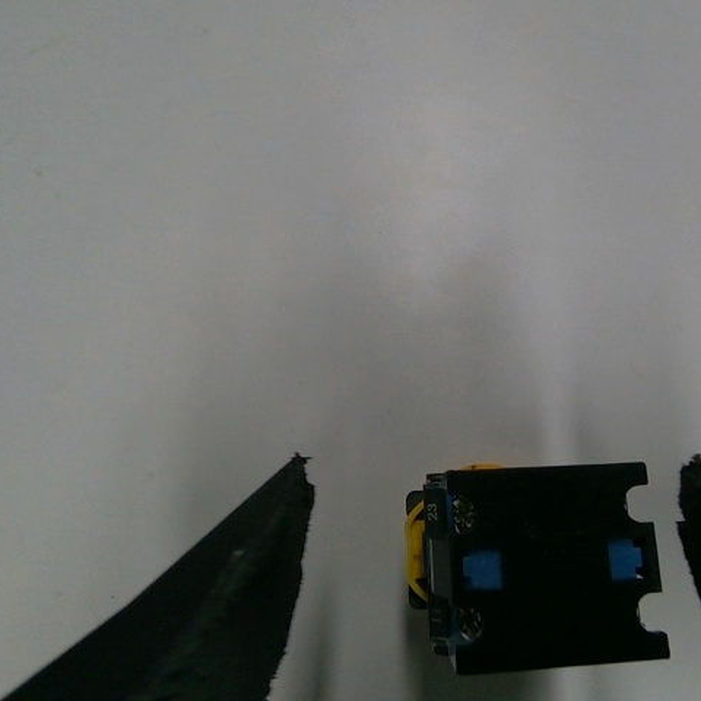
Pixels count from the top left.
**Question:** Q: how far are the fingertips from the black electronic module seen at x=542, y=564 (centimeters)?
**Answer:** 1.9 cm

